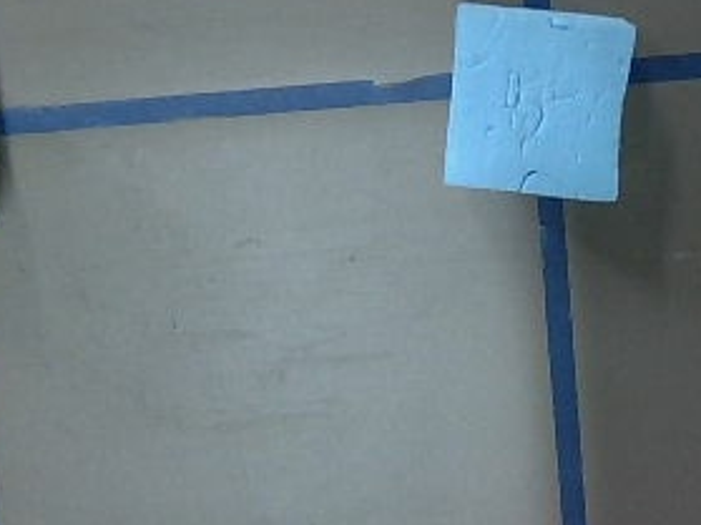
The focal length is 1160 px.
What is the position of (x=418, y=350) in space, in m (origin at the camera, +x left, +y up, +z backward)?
(-0.027, -0.035, -0.464)

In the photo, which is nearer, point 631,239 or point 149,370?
point 631,239

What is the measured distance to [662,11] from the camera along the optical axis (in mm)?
417

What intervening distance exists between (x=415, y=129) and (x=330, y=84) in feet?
0.119

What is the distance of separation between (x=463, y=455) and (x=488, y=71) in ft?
0.565

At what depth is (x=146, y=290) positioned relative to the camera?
0.472 m

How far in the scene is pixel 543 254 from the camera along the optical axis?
0.447 meters

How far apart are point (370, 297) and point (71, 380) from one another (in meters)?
0.125

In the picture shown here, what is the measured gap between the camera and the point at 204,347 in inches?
18.70

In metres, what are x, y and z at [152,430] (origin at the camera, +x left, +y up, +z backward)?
(0.078, -0.067, -0.487)

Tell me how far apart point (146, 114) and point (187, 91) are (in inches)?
0.70

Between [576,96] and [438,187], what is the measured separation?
8.9 centimetres

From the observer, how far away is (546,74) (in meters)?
0.370

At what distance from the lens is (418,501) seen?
0.481 m

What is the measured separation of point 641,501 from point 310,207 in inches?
7.02

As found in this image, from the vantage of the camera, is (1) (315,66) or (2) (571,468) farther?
(2) (571,468)

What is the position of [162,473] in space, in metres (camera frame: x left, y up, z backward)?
(0.075, -0.085, -0.492)

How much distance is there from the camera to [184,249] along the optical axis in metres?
0.465

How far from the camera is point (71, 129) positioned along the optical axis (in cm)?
45.8

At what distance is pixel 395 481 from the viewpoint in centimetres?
48.0

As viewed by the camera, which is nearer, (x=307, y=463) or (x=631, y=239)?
(x=631, y=239)
